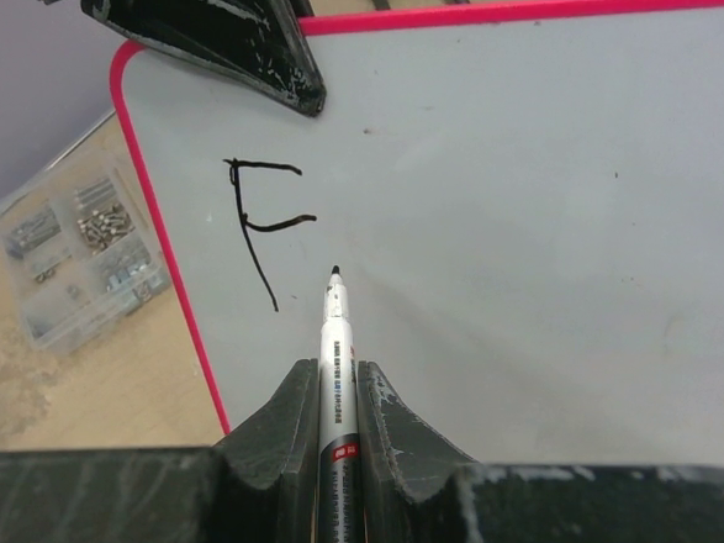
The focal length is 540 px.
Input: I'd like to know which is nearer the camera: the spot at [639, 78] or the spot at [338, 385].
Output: the spot at [338, 385]
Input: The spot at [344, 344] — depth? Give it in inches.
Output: 5.9 in
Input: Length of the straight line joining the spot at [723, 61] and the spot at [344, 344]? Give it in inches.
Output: 5.6 in
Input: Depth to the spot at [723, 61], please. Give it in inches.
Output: 6.5 in
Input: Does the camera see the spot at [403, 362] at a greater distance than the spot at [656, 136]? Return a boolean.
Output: true
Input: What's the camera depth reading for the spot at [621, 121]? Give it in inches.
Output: 7.1 in
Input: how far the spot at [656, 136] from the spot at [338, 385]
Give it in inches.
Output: 5.4 in
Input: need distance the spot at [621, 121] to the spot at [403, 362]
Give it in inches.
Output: 5.4 in
